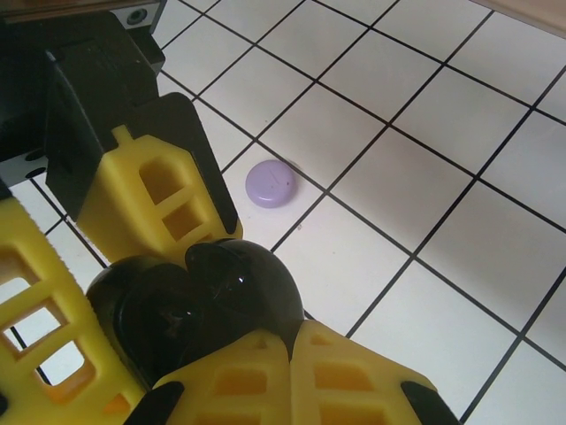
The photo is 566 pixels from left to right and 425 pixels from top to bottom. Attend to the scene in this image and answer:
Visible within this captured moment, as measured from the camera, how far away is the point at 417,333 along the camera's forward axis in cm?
28.3

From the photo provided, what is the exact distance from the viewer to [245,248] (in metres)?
0.082

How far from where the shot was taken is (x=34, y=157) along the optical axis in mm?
95

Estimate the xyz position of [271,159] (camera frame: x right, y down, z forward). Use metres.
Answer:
(-0.012, -0.059, 0.366)

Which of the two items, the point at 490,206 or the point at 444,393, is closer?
the point at 444,393

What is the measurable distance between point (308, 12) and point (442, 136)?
23.8 cm

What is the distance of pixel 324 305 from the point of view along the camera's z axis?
302 millimetres

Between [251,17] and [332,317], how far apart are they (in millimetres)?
387

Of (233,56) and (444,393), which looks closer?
(444,393)

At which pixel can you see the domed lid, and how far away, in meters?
(243, 284), 0.081 meters

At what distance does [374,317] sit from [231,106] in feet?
0.894

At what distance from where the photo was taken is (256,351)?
75mm

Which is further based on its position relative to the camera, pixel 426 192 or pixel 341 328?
pixel 426 192

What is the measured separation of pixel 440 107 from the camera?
361 mm

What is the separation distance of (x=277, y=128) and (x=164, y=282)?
0.321 meters

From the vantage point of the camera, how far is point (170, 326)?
0.262 feet

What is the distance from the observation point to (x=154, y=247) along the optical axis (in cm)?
8.2

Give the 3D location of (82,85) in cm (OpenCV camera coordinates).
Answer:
(-4.0, -2.6, 7.0)
